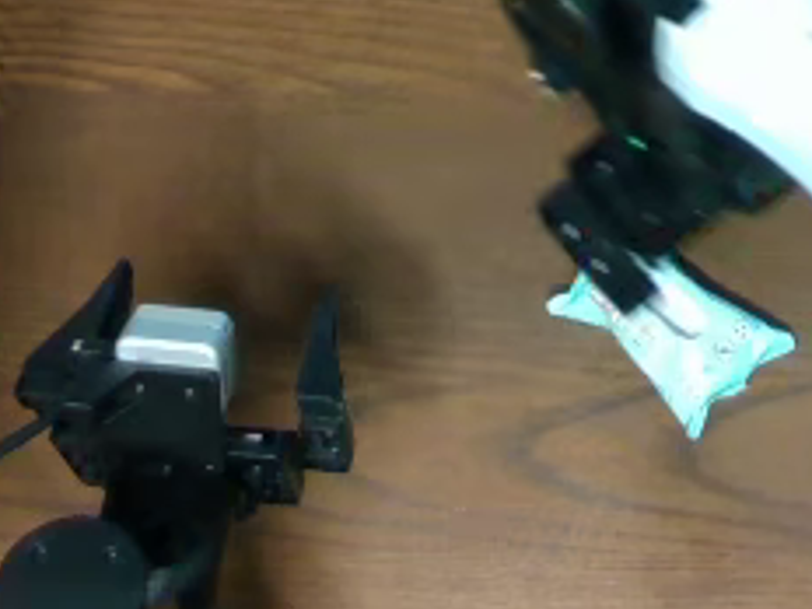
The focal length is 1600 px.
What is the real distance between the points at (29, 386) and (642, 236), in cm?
27.8
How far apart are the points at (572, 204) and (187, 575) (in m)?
0.23
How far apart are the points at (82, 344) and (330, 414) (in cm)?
11.5
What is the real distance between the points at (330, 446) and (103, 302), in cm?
12.3
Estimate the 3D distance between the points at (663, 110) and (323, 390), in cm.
21.3
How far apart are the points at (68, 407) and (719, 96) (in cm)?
33.7
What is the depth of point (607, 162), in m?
0.69
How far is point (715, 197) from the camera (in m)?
0.68
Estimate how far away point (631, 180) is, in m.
0.69
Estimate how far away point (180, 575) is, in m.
0.67
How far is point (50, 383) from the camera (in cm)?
69.5
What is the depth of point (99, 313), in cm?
72.7
